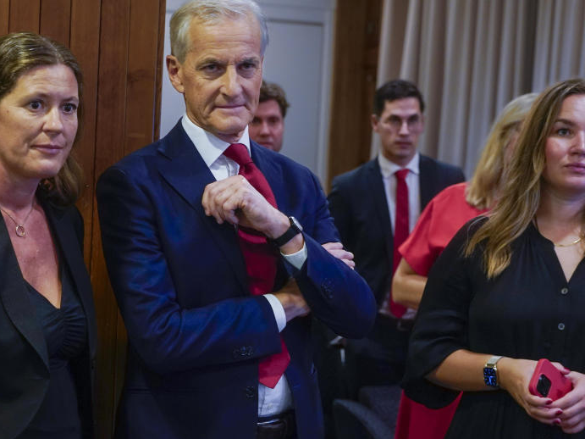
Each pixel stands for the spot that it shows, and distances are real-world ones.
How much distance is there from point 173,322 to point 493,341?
0.82 m

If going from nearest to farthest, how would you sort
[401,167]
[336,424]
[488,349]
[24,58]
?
[24,58] < [488,349] < [336,424] < [401,167]

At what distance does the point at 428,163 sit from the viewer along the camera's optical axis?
419cm

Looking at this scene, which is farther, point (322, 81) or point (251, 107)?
point (322, 81)

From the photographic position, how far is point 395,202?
408 cm

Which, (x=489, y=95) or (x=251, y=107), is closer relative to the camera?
(x=251, y=107)

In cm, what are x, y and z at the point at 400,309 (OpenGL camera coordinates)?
(44, -37, -377)

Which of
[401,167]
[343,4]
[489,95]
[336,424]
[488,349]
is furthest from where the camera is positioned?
[343,4]

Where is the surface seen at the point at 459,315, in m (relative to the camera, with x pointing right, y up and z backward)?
(0.40, -0.23, -2.25)

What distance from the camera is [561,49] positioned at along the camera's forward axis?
4.36 metres

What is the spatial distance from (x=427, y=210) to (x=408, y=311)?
0.82 meters

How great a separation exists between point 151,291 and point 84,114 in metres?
0.41

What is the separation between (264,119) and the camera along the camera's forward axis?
155 inches

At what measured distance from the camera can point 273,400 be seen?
1896 millimetres

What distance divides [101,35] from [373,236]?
2.04 m

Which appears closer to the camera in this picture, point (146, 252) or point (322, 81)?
point (146, 252)

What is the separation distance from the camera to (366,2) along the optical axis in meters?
6.11

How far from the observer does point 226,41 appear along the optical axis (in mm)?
1867

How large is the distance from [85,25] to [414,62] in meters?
3.47

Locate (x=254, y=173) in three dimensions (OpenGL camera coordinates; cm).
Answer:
(-8, 10, -195)

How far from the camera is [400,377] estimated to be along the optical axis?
3860 millimetres

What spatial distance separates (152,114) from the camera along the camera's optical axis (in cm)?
223

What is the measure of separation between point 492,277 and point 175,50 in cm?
90
